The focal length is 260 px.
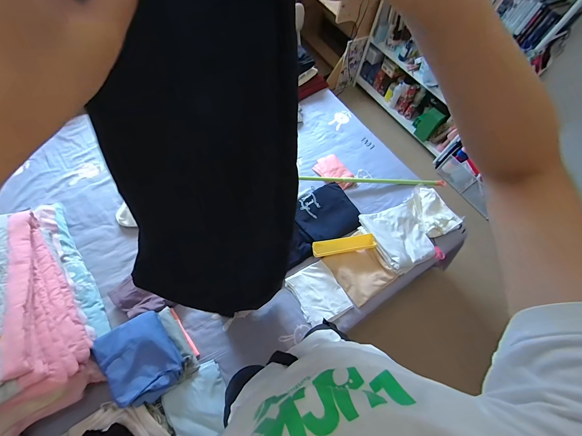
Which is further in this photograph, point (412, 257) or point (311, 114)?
point (311, 114)

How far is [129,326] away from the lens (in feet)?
2.655

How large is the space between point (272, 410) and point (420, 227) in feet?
3.642

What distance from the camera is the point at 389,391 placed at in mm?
235

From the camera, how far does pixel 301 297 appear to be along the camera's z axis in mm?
1000

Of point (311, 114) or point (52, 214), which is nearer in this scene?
point (52, 214)

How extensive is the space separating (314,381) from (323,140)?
124.5 centimetres

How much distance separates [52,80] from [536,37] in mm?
1818

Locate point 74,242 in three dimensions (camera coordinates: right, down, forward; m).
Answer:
(-0.832, 0.094, 1.019)

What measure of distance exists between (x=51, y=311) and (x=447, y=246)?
146.4 centimetres

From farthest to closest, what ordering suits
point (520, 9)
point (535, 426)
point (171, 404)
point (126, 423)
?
point (520, 9) > point (171, 404) > point (126, 423) > point (535, 426)

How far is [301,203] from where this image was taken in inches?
45.89

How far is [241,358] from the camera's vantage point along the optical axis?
0.886 metres

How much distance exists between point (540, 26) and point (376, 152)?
2.813ft

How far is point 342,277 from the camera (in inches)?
41.36

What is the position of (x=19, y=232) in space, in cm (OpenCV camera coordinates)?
(-81.5, 4.4, 79.6)

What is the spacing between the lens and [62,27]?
0.107 meters

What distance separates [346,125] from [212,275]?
1254mm

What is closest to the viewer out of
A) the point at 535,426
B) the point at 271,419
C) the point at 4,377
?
the point at 535,426

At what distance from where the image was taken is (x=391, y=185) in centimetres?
127.4

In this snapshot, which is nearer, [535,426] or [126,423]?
[535,426]

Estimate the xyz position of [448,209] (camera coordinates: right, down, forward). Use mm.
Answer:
(719, -38, 1211)

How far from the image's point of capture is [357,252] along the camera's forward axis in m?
1.108
